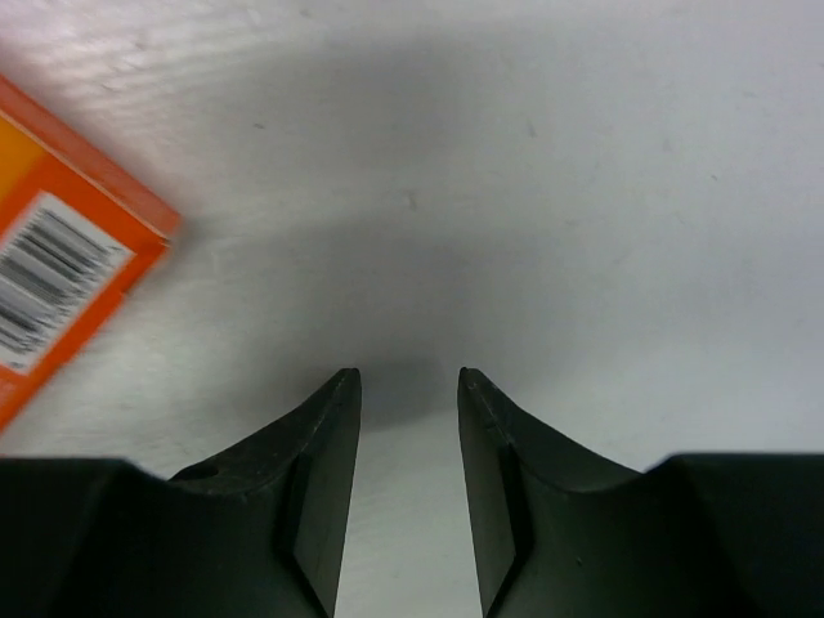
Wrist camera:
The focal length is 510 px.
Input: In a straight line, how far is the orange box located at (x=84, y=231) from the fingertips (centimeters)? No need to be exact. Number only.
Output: 9
